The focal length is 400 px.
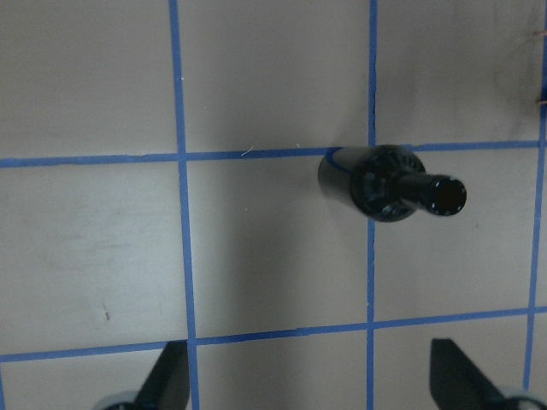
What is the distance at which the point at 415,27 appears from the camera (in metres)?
0.500

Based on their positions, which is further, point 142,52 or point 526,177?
point 526,177

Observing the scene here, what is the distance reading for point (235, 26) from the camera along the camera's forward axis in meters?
0.472

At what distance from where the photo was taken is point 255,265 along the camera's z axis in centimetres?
51.3

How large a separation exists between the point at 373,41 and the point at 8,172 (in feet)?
1.534

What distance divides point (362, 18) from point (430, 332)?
433 millimetres

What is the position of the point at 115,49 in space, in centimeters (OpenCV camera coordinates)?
(-18.8, -18.0, 45.8)

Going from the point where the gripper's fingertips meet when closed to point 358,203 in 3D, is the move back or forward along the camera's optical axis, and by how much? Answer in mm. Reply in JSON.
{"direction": "forward", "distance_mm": 204}

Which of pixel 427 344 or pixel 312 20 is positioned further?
pixel 427 344

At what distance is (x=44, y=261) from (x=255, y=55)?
1.175 feet

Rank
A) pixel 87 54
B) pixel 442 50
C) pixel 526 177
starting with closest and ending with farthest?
pixel 87 54 < pixel 442 50 < pixel 526 177

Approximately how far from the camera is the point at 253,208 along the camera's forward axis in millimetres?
503

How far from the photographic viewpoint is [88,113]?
18.25 inches

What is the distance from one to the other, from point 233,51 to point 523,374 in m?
0.618

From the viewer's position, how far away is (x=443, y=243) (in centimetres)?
54.4

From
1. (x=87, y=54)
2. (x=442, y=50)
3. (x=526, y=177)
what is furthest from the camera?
(x=526, y=177)

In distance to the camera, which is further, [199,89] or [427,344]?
[427,344]

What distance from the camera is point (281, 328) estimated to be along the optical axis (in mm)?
529

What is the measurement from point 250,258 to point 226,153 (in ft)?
0.453

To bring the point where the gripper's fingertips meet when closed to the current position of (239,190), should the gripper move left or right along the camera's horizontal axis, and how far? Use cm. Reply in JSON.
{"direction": "left", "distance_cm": 5.9}

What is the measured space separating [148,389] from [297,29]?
18.07 inches

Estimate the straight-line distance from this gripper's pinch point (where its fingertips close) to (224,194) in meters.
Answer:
0.352

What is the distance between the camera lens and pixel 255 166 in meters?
0.497

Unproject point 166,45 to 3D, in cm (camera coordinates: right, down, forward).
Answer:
(-13.1, -18.7, 46.5)

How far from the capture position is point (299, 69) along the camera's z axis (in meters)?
0.488

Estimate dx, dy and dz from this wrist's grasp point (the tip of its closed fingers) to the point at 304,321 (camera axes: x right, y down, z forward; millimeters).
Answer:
(25, 100, 372)

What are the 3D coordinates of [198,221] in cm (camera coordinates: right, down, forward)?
(-9.9, 2.2, 49.7)
